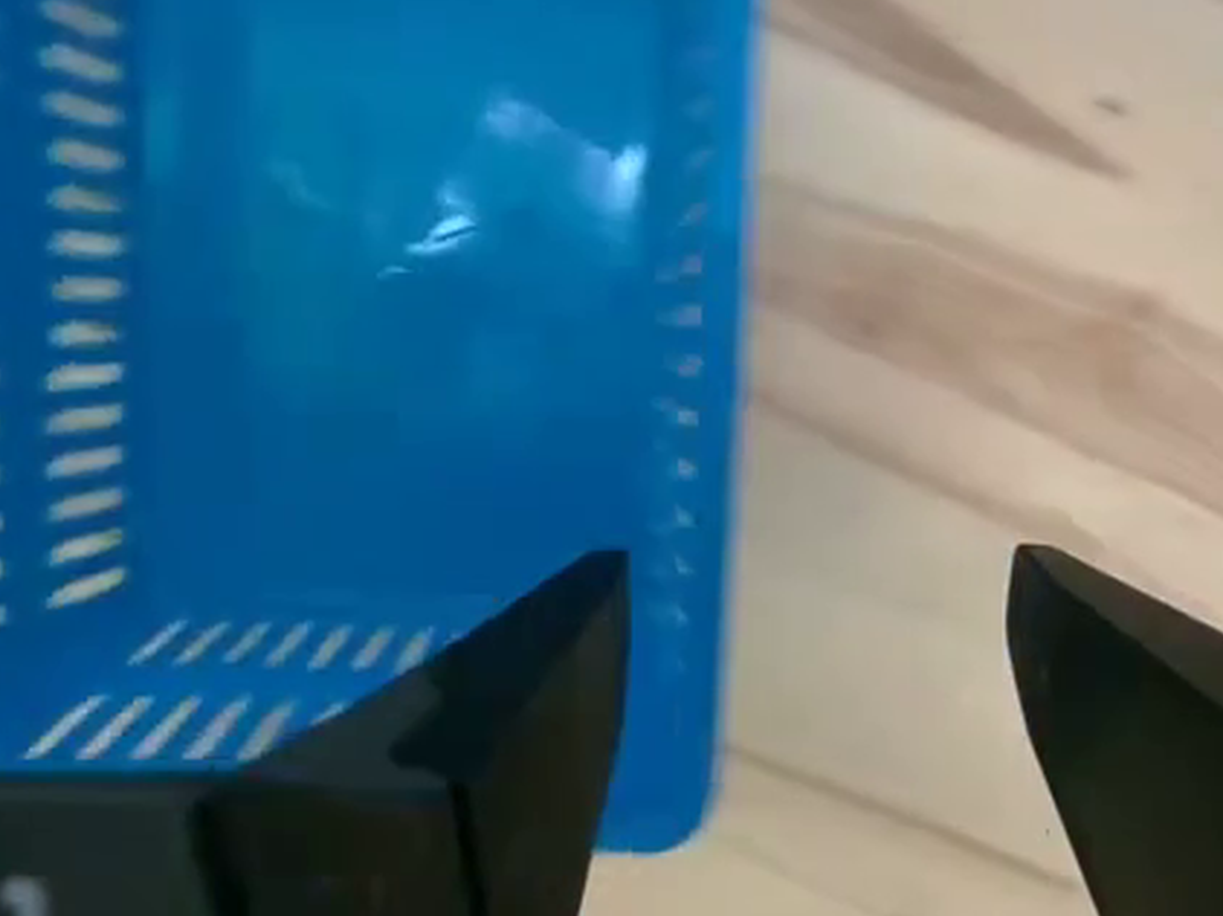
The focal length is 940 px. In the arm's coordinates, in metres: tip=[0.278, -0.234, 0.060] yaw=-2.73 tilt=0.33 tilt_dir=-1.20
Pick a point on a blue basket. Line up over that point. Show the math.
Blue basket: at (270, 204)
Where the gripper would land: (786, 515)
Offset right in the picture ≈ -0.092 m
Offset up in the picture ≈ 0.055 m
Picture right, in the arm's axes = (cos(yaw), sin(yaw)) = (cos(-2.73), sin(-2.73)) = (-0.916, -0.400)
Picture up, in the arm's axes = (-sin(yaw), cos(yaw)) = (0.400, -0.916)
Move = offset right · picture right + offset up · picture up = -0.092 · (-0.916, -0.400) + 0.055 · (0.400, -0.916) = (0.106, -0.014) m
Target = tip + move = (0.278, -0.234) + (0.106, -0.014) = (0.384, -0.248) m
Length of the move = √(0.106² + (-0.014)²) = 0.107 m
Lined up before moving (within 0.02 m)? 0.107 ≥ 0.02, so no
